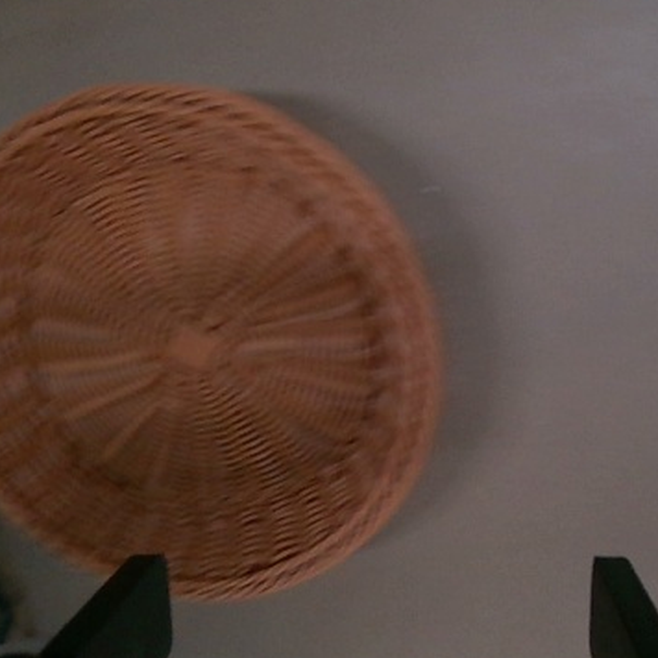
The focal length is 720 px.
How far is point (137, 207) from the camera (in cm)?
41.1
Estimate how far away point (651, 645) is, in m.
0.114
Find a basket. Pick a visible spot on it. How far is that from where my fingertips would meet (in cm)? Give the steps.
Where the fingertips would meet: at (386, 566), depth ≈ 16.3 cm
Basket: at (174, 337), depth ≈ 42.9 cm
Ahead = object depth - fingertip depth = 42.9 - 16.3 = 26.6 cm
Right of the fingertips ≈ -14.7 cm
Down from the fingertips ≈ -5.2 cm
Distance = √(ahead² + right² + down²) = √(26.6² + (-14.7)² + (-5.2)²) = 30.8 cm
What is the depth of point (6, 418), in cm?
42.7
